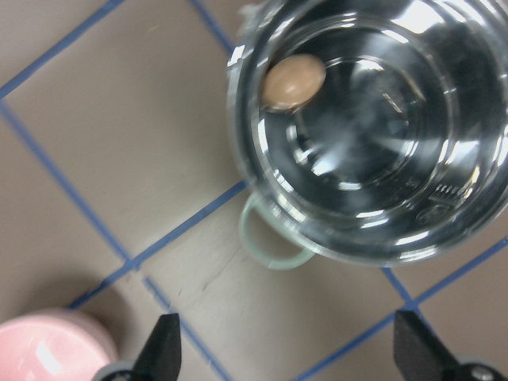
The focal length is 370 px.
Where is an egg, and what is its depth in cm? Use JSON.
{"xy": [295, 79], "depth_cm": 33.9}
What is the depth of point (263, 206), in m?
0.296
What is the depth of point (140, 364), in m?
0.112
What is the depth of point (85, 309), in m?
0.436
